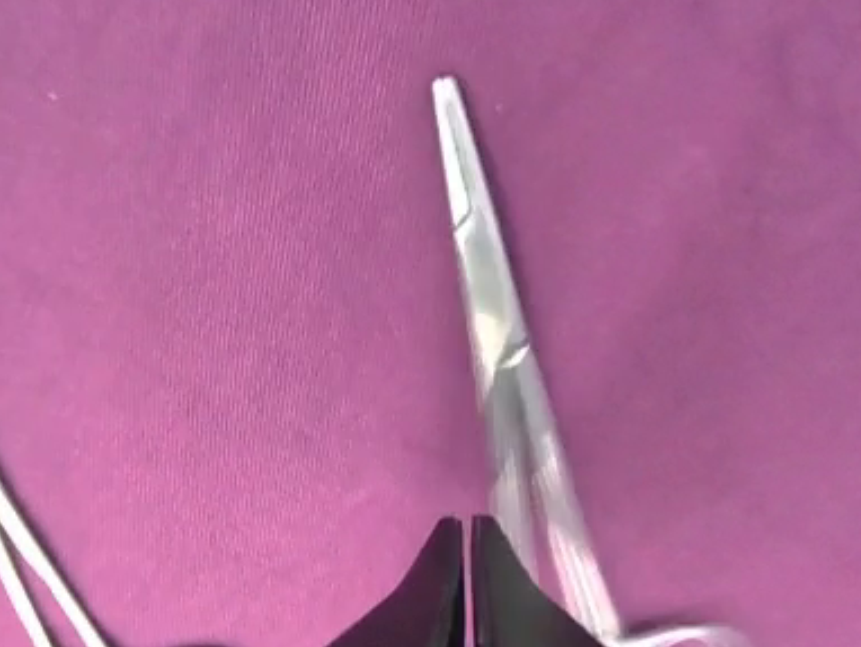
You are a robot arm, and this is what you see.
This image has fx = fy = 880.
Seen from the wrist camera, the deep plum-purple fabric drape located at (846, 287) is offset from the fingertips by 6.2 cm right.
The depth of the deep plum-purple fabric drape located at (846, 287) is 14.2 cm.
